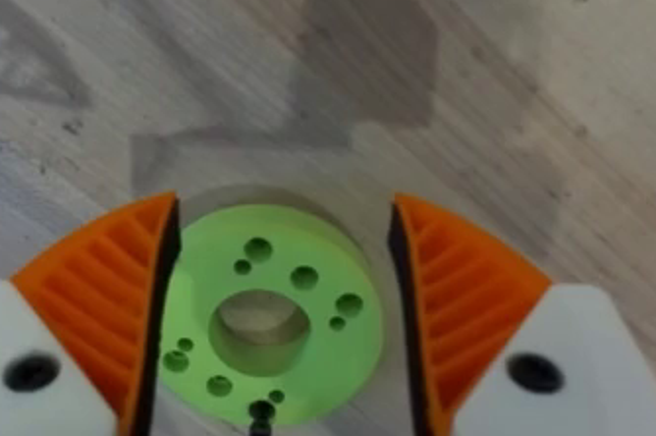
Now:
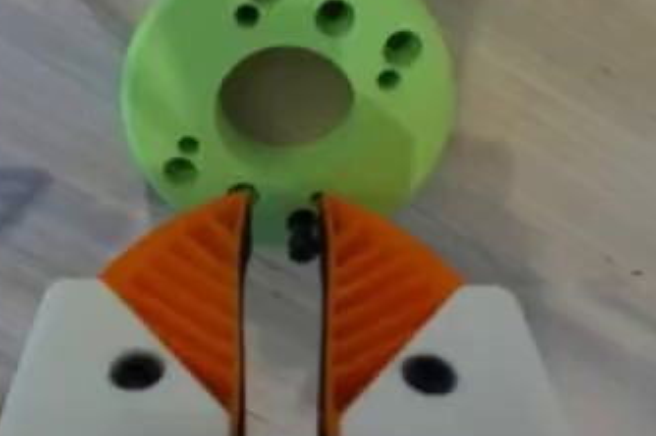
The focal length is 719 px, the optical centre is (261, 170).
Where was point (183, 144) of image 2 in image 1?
[181, 342]
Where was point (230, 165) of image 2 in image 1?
[214, 362]
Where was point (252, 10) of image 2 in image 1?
[247, 264]
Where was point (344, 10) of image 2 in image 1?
[312, 273]
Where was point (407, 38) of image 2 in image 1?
[353, 298]
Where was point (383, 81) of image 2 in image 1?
[334, 323]
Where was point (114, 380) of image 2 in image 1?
on the gripper
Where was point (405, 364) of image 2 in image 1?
on the gripper
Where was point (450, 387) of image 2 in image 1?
on the gripper
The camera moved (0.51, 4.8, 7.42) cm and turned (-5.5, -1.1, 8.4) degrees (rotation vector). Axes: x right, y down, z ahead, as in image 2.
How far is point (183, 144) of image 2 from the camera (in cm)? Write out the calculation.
In image 1: (181, 342)
Lens distortion: small
Without the rotation = (181, 342) rotated by (5.5, 1.1, -8.4) degrees = (217, 279)
Shift in y = 279 - 144 = 135 px
Pixels from centre = 279 - 170 = 109 px
Depth = (focal length * move down - pixels from centre * move ahead) / shift = (719 * 4.8 - 109 * 7.42) / 135 = (3451.2 - 808.78) / 135 = 2642.42 / 135 = 19.6 cm
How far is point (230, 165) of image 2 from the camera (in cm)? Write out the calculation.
In image 1: (214, 362)
Lens distortion: small
Without the rotation = (214, 362) rotated by (5.5, 1.1, -8.4) degrees = (252, 293)
Shift in y = 293 - 165 = 128 px
Pixels from centre = 293 - 170 = 123 px
Depth = (focal length * move down - pixels from centre * move ahead) / shift = (719 * 4.8 - 123 * 7.42) / 128 = (3451.2 - 912.66) / 128 = 2538.54 / 128 = 19.8 cm
